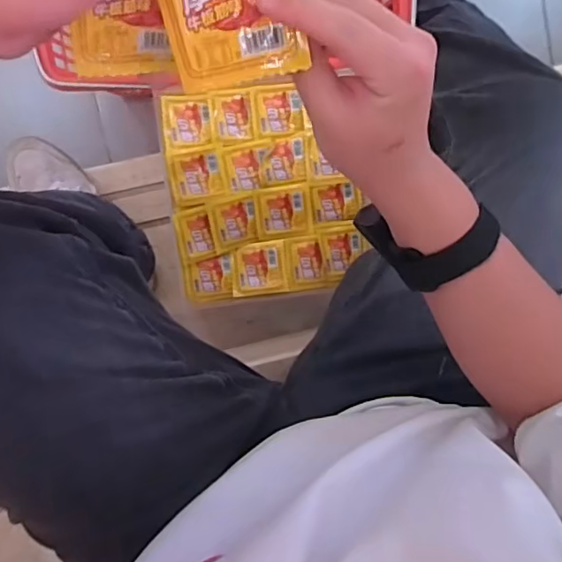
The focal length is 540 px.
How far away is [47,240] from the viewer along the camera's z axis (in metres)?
0.34

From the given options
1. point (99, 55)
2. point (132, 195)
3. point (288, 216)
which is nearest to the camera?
point (99, 55)

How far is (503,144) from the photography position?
1.776 ft

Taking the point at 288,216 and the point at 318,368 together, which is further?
the point at 288,216

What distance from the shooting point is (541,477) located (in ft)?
1.09

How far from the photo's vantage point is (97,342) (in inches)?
13.20

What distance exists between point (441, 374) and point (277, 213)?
29.5cm

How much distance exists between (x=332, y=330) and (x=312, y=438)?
0.14 meters

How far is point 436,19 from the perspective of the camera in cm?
75.4

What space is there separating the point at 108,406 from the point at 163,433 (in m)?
0.05

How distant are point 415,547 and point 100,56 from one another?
0.29 meters

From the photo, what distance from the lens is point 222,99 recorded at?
2.202 feet

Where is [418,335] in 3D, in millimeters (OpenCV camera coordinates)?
(127, 50, 502)

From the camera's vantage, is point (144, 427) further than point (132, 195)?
No

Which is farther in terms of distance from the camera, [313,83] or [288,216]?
[288,216]

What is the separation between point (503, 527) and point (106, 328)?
0.25 metres

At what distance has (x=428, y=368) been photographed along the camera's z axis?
1.625 feet

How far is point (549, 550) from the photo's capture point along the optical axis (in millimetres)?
244

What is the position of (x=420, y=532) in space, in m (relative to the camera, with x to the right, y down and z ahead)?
(0.068, 0.123, 0.268)

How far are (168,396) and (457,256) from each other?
21.8cm

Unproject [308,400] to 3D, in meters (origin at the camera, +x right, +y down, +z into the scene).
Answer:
(0.026, 0.110, 0.502)

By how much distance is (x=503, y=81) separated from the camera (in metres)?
0.59

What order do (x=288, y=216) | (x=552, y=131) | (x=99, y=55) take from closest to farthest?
(x=99, y=55), (x=552, y=131), (x=288, y=216)
